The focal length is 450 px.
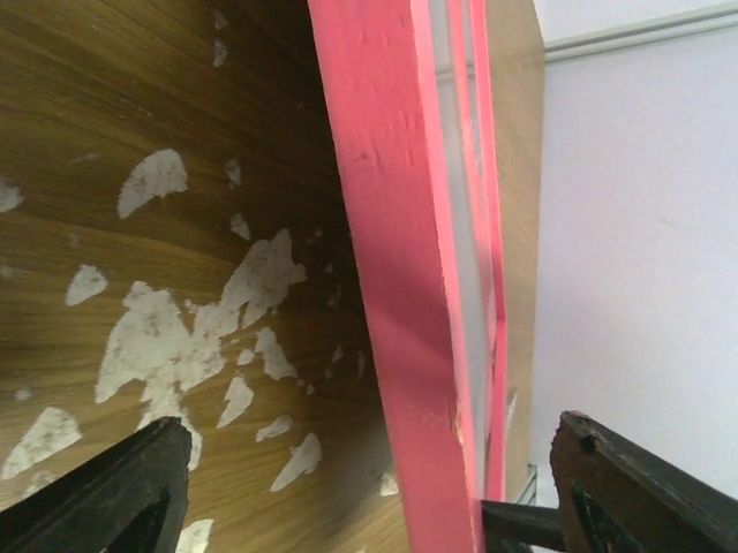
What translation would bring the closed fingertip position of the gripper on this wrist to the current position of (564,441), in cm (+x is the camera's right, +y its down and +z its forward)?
(4.2, 0.0, 0.2)

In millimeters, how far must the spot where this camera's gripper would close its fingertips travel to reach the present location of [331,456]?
132

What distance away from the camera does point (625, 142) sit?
0.729 m

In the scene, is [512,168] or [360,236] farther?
[512,168]

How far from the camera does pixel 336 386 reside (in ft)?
0.714

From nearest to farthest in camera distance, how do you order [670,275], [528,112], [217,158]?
[217,158]
[528,112]
[670,275]

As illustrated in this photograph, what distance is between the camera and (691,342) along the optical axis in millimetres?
655

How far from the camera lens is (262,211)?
0.170 meters

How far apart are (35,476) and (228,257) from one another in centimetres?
8.0

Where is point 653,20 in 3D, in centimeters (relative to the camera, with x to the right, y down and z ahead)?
(45.1, -41.2, 70.6)

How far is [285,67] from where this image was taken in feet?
0.586

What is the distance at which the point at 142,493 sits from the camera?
8.1 centimetres

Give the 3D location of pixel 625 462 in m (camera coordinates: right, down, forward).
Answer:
(0.042, 0.029, 0.073)

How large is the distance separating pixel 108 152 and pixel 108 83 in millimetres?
18

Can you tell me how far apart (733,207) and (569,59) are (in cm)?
36.2

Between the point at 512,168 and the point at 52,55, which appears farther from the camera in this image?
the point at 512,168

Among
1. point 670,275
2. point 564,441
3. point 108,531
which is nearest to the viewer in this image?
point 108,531

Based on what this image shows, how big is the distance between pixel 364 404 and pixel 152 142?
167 millimetres

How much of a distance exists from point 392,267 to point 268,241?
86 mm

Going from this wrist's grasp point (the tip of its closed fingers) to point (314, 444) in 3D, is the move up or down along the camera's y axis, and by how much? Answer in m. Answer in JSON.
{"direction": "down", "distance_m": 0.039}

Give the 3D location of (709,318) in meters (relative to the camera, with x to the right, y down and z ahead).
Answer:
(0.496, 0.054, 0.648)

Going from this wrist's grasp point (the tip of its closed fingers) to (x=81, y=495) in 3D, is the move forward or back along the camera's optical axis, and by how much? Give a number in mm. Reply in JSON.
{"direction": "back", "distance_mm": 30}

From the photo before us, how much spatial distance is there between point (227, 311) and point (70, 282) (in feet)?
0.173

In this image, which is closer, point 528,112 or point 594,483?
point 594,483

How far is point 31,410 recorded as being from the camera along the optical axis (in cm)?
10.5

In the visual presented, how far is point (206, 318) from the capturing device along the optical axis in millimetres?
149

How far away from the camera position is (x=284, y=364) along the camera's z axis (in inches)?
7.22
